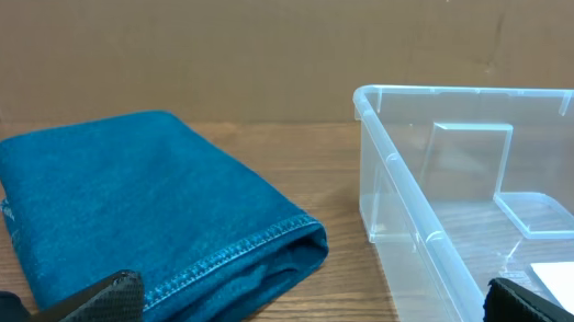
Query: Where along the depth axis is pixel <488, 229>, counting from the camera? I need it in mm. Return JSON.
Result: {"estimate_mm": 368}
Query: From where this photo was taken, how far away is pixel <160, 0>? I need it in mm. Return JSON.
Result: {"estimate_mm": 533}
Query: How far off is pixel <544, 164> from whoever took this picture? I need it in mm. Return JSON.
Result: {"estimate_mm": 400}
Query: ok so pixel <134, 123> and pixel <72, 193>, which one is further away from the camera in this shot
Return JSON.
Result: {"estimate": "pixel <134, 123>"}
